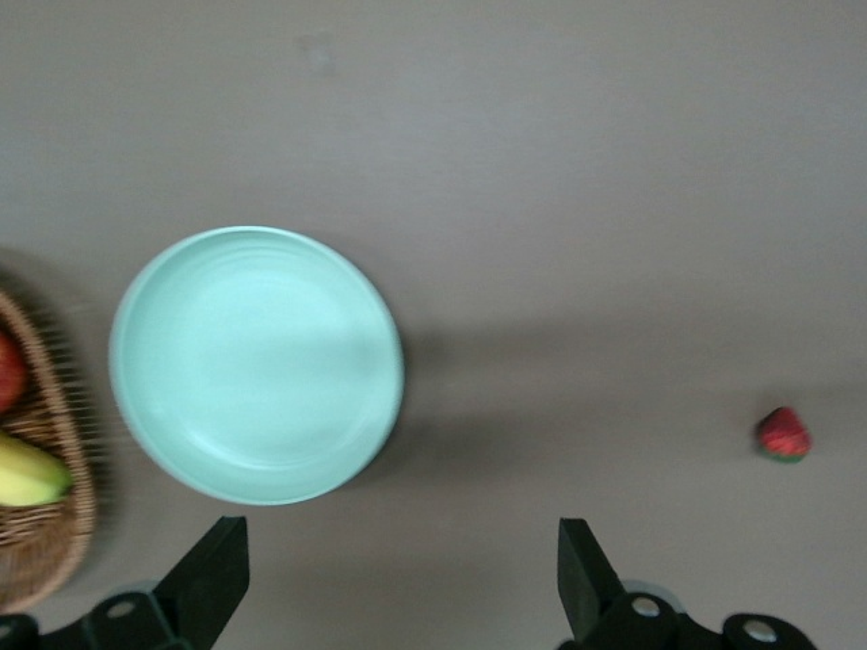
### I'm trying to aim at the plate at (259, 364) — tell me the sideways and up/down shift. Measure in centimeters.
left by 12.0 cm, up by 1.8 cm

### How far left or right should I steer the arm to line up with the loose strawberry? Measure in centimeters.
right by 25.4 cm

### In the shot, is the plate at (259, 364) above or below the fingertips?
above

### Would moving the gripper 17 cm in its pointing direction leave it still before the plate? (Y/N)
Y

